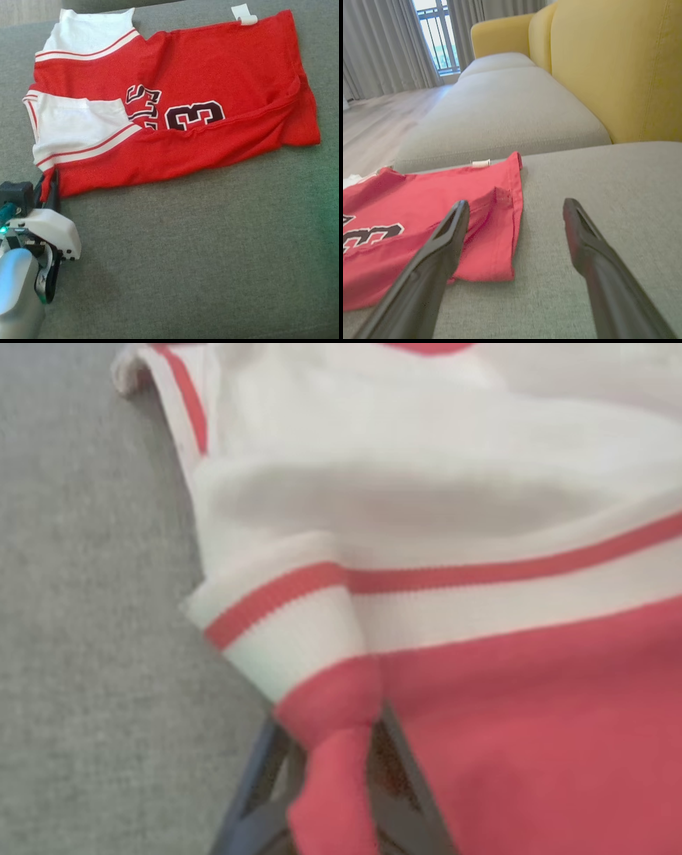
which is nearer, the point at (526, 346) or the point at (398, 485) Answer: the point at (398, 485)
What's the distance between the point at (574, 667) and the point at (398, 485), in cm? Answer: 4 centimetres
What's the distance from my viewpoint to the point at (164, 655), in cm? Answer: 12 centimetres
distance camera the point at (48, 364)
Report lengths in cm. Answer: 19 centimetres
